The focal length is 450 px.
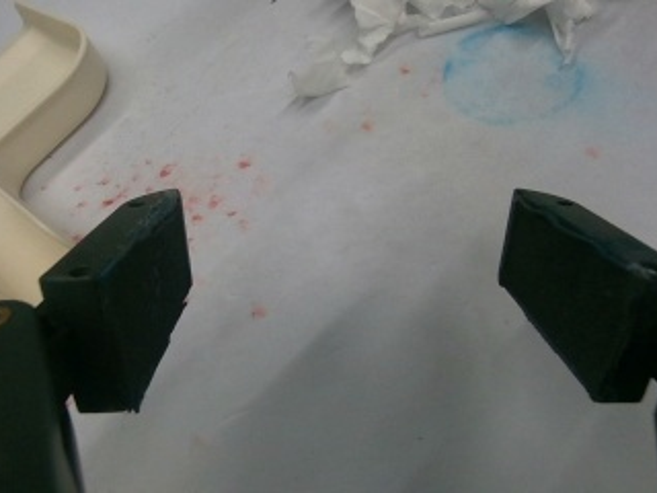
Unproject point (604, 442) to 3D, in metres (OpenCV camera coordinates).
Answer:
(0.062, 0.044, 0.099)

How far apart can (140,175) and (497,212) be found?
13.0cm

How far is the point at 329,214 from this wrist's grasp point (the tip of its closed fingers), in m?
0.04

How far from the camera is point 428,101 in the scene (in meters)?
0.16

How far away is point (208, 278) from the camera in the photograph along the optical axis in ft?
0.47

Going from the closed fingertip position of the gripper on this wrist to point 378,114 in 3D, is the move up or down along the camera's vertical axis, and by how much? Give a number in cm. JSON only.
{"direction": "up", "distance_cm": 4.3}

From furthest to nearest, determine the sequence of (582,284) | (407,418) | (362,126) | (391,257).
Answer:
(362,126), (391,257), (407,418), (582,284)

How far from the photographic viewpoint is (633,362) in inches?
2.92

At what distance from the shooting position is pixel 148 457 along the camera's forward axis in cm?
11.9

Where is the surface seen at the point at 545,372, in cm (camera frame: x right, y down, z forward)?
(5.3, 3.1, 10.9)

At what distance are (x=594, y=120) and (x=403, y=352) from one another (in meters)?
0.10

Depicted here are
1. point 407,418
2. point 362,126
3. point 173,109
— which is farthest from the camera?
point 173,109

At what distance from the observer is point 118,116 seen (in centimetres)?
19.3

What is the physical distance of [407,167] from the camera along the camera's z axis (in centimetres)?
14.6

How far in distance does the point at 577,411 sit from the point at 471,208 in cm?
6.0

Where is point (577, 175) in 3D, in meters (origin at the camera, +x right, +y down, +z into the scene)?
(0.073, -0.021, 0.132)

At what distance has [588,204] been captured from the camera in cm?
12.7

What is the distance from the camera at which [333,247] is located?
0.453 feet

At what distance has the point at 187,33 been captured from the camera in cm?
21.2

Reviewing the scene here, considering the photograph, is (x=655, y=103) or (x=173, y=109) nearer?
(x=655, y=103)

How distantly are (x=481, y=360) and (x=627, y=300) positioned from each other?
4.7cm

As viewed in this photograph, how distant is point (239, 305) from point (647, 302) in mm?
102

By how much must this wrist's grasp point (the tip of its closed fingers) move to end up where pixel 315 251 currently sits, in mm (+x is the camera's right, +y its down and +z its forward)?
(-7, 6, 31)

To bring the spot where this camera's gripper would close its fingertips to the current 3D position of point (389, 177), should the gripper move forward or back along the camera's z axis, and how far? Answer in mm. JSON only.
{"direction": "forward", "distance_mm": 38}

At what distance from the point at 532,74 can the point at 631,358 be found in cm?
11.2

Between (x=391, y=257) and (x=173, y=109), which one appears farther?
(x=173, y=109)

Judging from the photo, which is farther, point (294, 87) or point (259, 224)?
point (294, 87)
